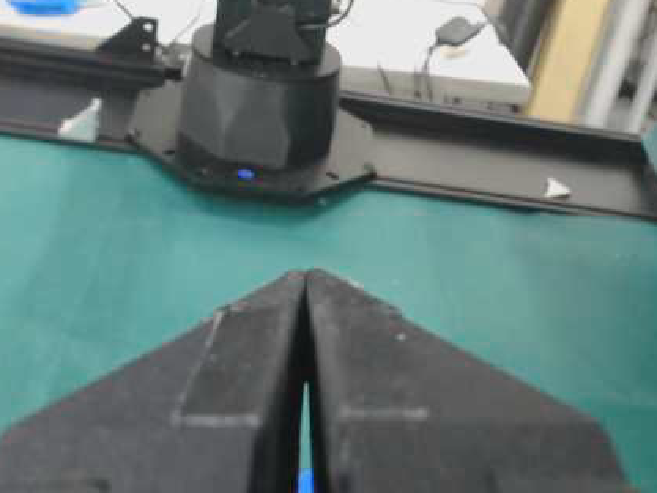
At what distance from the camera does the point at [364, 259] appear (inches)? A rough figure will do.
28in
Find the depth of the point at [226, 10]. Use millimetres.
721mm
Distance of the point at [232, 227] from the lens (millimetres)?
730mm
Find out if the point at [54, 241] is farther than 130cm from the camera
nope
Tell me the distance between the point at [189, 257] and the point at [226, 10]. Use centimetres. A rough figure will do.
18cm
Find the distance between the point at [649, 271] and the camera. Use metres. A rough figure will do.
0.78m
